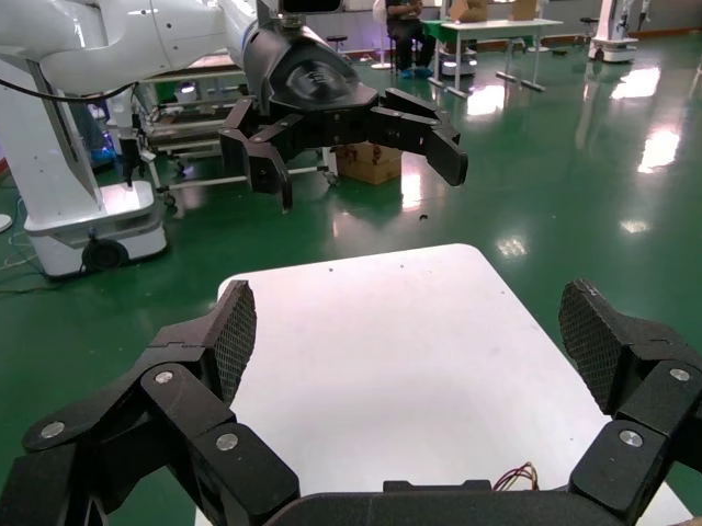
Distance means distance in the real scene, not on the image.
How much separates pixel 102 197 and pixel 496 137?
226.9 centimetres

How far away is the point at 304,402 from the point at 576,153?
2627 mm

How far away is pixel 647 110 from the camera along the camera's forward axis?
3.361 m

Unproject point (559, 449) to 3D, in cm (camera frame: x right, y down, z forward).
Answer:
(26.4, 23.7, 58.7)

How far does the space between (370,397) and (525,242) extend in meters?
1.489

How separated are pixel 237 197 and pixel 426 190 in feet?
3.314

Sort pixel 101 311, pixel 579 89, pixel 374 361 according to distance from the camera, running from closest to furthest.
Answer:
pixel 374 361 → pixel 101 311 → pixel 579 89

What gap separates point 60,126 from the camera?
174.2cm

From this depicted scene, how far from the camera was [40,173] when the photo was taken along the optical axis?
1.784 m

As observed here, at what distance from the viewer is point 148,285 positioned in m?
1.995

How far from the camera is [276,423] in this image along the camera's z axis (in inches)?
25.24

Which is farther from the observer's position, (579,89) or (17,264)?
(579,89)

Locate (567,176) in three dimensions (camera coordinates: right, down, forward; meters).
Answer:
(1.148, -0.456, 2.477)

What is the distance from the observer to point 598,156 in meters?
2.703

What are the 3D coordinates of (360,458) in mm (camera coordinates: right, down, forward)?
(12, 243, 590)

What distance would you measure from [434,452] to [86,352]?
148.9 centimetres

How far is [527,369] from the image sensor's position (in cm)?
70.4

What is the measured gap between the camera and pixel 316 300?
0.865 meters

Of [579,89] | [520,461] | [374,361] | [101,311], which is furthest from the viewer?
[579,89]

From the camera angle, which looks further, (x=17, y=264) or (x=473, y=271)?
(x=17, y=264)

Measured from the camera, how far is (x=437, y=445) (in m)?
0.601

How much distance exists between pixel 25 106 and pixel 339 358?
157.1cm

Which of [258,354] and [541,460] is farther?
[258,354]
